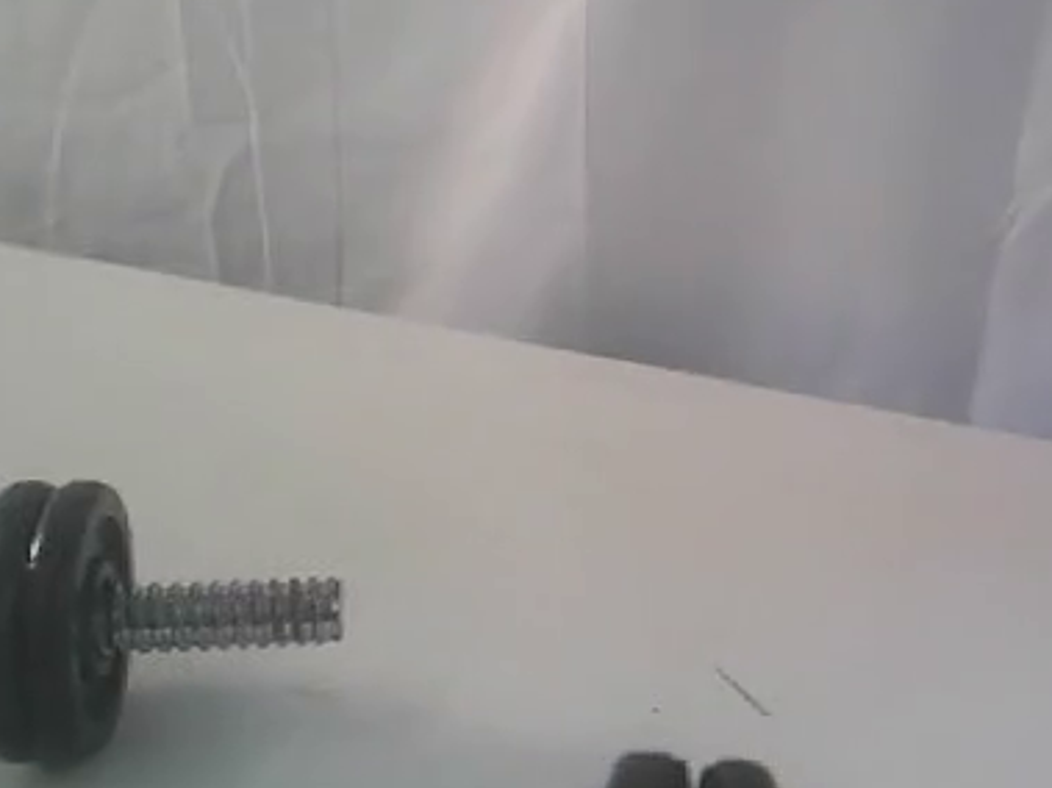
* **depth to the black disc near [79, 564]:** 42 cm
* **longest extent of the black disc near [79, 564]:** 9 cm
